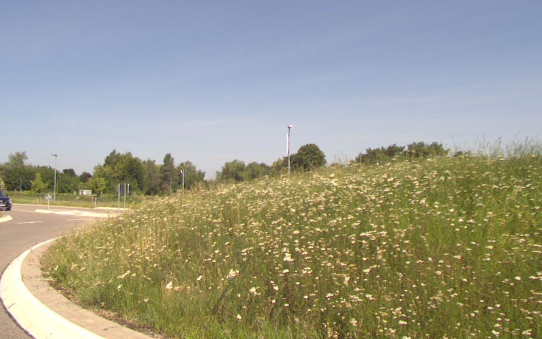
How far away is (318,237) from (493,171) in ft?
9.83

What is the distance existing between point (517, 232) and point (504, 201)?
0.61 m

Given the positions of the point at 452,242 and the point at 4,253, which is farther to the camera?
the point at 4,253

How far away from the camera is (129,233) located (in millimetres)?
8254

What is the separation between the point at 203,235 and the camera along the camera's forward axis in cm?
666

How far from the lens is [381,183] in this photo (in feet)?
25.0

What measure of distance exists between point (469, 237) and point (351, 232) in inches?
48.3

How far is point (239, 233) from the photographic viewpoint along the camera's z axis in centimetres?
614

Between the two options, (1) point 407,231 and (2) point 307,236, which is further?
(2) point 307,236

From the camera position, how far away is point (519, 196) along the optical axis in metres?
6.12

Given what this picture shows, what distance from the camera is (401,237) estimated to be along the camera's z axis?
197 inches

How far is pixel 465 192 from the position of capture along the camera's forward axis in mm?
6951

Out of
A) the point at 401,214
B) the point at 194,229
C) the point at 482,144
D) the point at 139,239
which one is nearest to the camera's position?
the point at 401,214

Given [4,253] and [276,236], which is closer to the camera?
[276,236]

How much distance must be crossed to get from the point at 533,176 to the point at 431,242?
298 cm

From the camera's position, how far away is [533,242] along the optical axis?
509 cm

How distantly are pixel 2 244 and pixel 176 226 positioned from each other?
7.51 meters

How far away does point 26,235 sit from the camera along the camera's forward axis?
14.7 m

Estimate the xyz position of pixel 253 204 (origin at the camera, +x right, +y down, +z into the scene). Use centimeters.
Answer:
(-31, 55, 766)

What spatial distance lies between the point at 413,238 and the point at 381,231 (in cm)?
45

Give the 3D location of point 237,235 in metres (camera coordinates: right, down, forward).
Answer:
(-0.50, 0.94, 6.85)

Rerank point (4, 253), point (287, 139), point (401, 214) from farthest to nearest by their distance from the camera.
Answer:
point (287, 139) > point (4, 253) > point (401, 214)

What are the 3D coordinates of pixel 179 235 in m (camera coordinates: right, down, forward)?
(-1.32, 0.93, 6.70)
